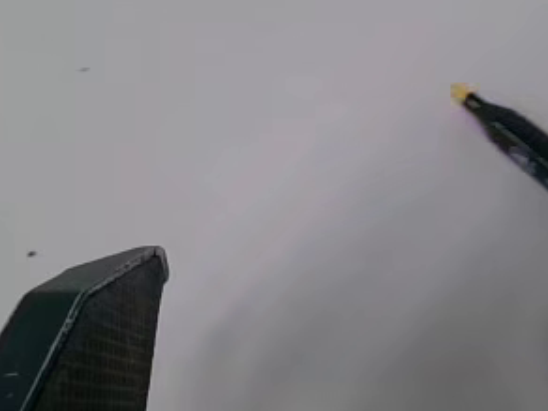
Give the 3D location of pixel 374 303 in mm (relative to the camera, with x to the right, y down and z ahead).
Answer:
(24, 24, 178)

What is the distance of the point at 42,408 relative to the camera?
2.53 inches

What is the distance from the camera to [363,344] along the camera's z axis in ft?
0.559

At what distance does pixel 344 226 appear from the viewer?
195 millimetres

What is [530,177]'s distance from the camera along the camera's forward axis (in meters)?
0.202

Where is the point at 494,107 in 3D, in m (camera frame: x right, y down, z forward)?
(0.062, -0.027, 0.207)

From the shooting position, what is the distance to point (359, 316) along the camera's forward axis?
0.176 metres

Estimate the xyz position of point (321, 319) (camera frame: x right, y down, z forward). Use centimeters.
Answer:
(1.2, 2.7, 17.5)

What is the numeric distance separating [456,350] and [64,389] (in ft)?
0.385

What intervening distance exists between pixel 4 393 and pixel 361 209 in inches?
5.64

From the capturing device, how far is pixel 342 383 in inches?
6.45

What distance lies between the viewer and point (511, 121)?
0.662ft

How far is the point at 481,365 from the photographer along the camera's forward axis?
0.164 m

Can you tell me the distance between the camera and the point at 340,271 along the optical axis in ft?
0.609
